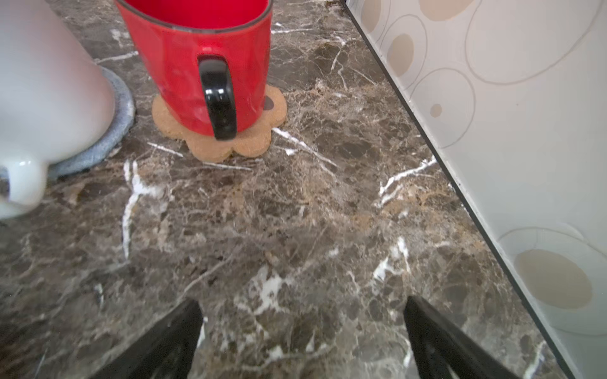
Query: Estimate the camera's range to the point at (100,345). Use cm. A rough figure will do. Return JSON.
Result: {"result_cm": 12}
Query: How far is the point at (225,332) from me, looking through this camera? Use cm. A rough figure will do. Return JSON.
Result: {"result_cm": 13}
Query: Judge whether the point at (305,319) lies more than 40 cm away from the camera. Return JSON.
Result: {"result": false}
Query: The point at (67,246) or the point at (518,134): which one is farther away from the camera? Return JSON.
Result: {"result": "point at (518,134)"}
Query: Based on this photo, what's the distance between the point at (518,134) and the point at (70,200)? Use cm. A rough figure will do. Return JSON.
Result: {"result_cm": 40}
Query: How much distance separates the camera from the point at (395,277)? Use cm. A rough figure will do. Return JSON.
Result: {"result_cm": 17}
